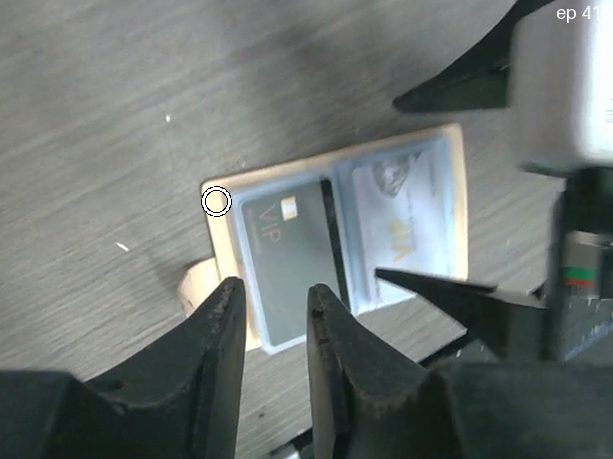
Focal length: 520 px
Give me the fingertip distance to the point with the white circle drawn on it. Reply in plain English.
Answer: The distance from the fingertips to the point with the white circle drawn on it is 129 mm.
